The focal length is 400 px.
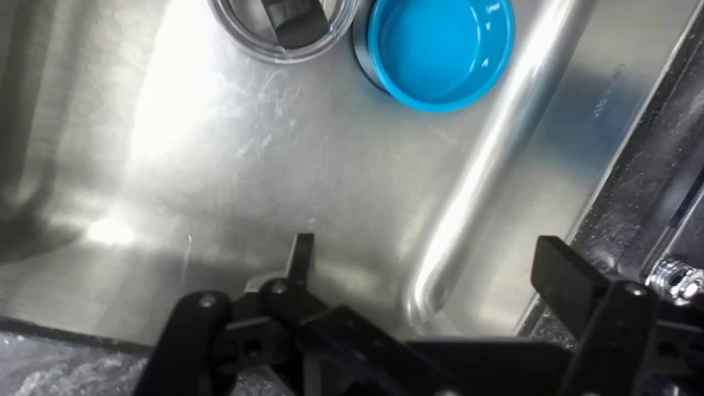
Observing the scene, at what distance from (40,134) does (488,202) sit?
38.0 centimetres

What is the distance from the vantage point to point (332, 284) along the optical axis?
1.361 feet

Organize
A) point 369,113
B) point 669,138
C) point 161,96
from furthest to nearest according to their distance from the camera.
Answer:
point 369,113
point 161,96
point 669,138

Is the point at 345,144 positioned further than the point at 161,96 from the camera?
Yes

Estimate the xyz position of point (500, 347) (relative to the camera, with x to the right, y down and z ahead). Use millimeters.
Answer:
(34, 34, 93)

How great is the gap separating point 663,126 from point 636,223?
0.223ft

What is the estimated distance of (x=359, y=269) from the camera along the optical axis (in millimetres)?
416

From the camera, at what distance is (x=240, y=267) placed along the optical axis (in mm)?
387

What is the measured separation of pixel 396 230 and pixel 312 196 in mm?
94

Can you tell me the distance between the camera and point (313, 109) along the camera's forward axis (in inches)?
13.98

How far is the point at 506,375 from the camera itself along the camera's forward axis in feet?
0.278

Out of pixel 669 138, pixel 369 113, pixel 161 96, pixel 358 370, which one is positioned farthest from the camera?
pixel 369 113

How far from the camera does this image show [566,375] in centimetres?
7.6

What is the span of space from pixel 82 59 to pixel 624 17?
42.0 cm

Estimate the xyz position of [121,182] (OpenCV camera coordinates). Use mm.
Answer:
(-196, -15, 344)

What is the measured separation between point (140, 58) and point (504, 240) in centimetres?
33.3

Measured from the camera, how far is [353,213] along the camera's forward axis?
39.5cm

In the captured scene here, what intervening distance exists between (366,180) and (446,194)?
86 millimetres

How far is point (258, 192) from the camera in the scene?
0.369m

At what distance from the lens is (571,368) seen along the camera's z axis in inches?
3.01

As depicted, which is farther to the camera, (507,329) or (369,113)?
(369,113)

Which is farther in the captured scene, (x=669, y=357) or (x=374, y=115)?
(x=374, y=115)

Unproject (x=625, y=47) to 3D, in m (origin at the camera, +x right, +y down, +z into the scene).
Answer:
(0.210, -0.118, 0.310)
